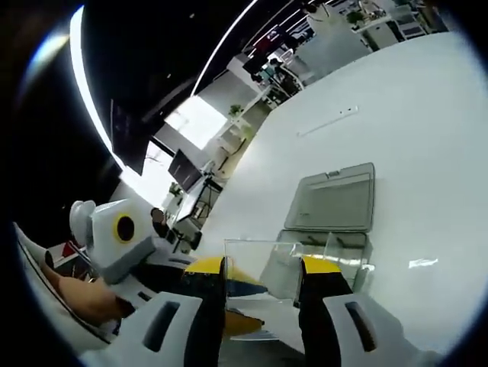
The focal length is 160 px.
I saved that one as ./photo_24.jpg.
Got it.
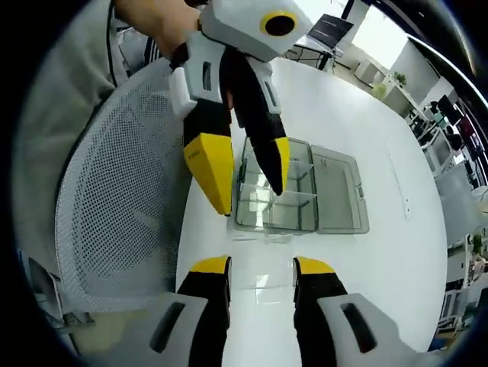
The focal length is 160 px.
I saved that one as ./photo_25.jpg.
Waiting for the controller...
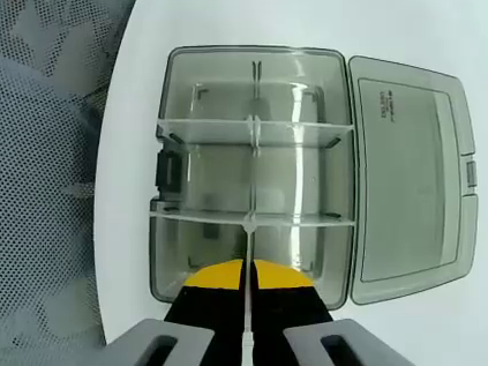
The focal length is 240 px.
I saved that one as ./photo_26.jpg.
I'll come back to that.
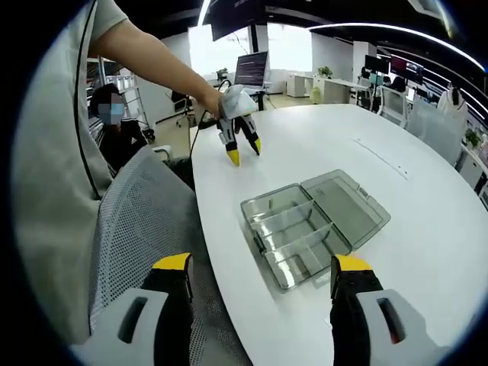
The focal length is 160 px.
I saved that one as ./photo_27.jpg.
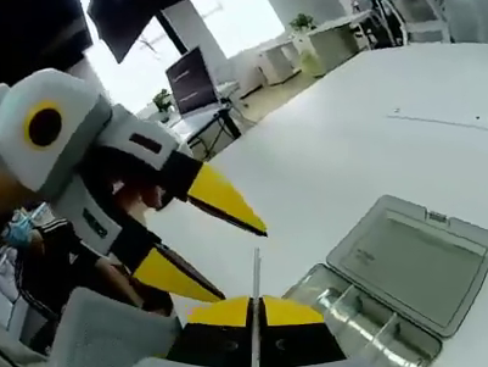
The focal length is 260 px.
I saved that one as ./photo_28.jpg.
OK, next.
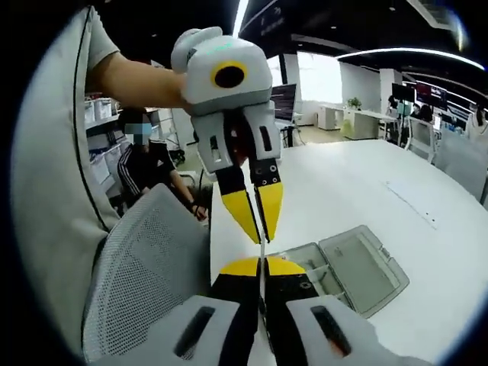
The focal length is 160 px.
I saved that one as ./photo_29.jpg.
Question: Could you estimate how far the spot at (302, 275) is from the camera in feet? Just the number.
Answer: 0.3

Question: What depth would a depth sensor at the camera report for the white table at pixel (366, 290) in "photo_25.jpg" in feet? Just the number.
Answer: 0.7

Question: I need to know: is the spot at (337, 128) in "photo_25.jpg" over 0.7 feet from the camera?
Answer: yes

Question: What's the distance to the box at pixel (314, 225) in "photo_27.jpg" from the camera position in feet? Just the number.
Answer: 0.9

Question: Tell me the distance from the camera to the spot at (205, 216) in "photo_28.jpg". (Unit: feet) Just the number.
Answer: 1.9

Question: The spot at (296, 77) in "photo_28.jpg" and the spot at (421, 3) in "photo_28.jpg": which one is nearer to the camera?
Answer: spot at (421, 3) in "photo_28.jpg"

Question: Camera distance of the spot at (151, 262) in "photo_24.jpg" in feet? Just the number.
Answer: 0.4

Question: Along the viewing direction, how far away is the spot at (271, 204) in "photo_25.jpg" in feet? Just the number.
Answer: 0.9

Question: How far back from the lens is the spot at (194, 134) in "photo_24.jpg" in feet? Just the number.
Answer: 15.0

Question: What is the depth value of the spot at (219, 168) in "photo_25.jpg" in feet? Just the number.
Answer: 0.3

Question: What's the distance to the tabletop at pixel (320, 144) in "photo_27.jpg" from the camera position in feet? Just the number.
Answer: 1.6

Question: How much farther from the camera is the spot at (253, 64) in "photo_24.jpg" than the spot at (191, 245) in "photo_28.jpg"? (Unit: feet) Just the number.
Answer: 8.4

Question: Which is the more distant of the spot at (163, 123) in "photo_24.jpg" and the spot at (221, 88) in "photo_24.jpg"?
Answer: spot at (221, 88) in "photo_24.jpg"

